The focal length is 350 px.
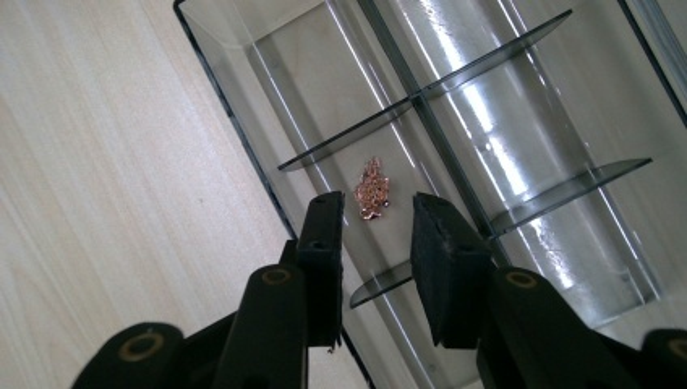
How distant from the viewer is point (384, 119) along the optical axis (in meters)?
0.152

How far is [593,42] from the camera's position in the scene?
144 mm

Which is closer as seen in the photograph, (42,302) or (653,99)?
(653,99)

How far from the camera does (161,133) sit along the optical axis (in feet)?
0.538

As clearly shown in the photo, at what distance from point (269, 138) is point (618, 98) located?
0.484 feet

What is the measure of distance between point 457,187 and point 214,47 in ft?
0.412

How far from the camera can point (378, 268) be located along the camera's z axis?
15.7 cm

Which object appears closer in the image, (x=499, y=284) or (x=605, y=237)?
(x=499, y=284)

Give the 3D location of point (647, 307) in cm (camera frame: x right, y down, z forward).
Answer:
(12.7, 4.7, 14.6)

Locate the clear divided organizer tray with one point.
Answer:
[422,106]

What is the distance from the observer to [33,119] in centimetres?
17.0

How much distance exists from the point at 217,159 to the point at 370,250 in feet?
0.265

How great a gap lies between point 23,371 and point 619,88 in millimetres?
304

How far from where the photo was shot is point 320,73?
15.5cm

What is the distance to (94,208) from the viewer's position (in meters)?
0.169

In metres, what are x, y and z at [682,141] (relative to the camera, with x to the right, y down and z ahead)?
(0.137, -0.021, 0.142)

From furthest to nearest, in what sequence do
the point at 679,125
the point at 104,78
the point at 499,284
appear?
1. the point at 104,78
2. the point at 679,125
3. the point at 499,284

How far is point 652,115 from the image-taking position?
0.142 metres
